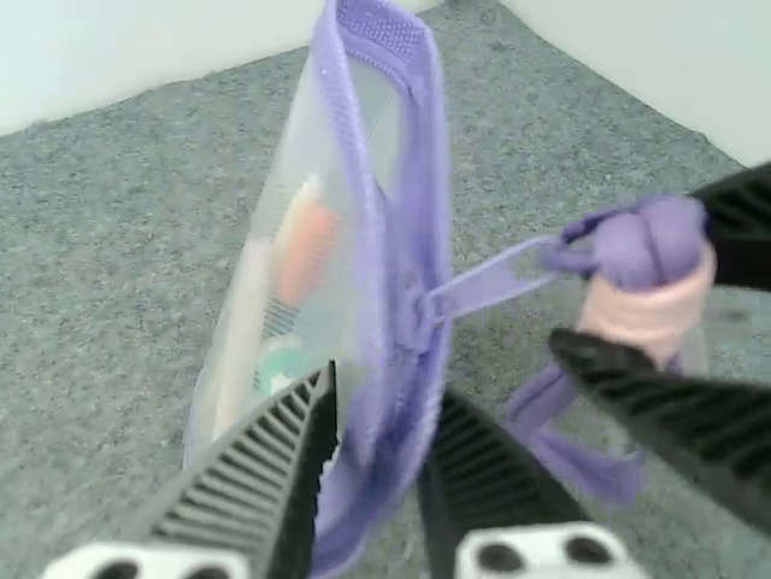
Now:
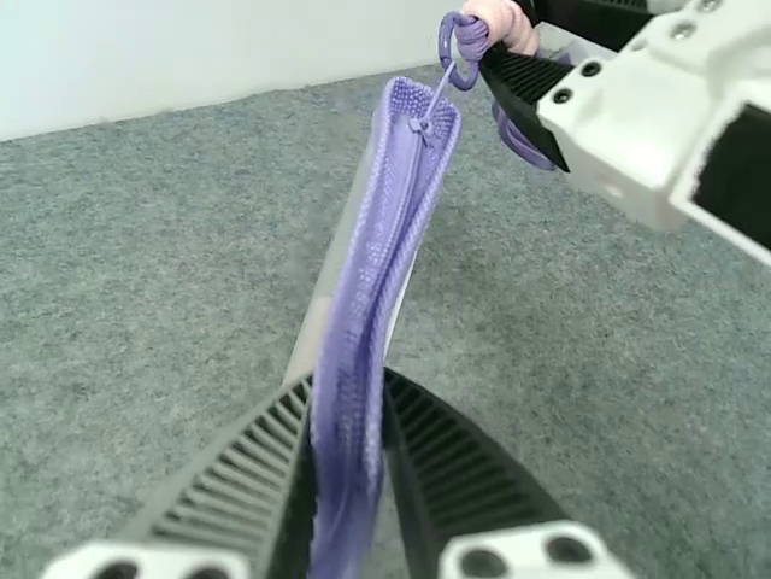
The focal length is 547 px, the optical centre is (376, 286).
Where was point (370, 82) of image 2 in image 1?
[287, 61]
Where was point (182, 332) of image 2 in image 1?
[66, 412]
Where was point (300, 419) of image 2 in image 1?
on the gripper
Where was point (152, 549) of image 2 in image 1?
on the gripper
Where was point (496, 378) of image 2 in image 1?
hidden
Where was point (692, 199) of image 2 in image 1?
moved
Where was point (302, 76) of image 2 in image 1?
[207, 60]
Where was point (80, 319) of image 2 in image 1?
out of view
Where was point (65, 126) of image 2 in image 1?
out of view
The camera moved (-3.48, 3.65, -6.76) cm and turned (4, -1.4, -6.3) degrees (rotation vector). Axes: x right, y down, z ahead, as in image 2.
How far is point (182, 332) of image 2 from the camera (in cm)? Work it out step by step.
Match in image 1: (66, 412)
Lens distortion: small
With the camera's turn undone = (66, 412) rotated by (-4, 1.4, 6.3) degrees = (65, 416)
Parallax in x = 65 - 182 = -117 px
Pixels from centre = 65 - 376 = -311 px
Depth = (focal length * move right - pixels from centre * move ahead) / parallax = (547 * (-3.48) - (-311) * (-6.76)) / (-117) = (-1903.56 - 2102.36) / (-117) = -4005.92 / (-117) = 34.2 cm
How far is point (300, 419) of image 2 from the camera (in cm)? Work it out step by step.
Match in image 1: it moves with the camera, so can't triangulate
Depth by eye ~ 11.4 cm
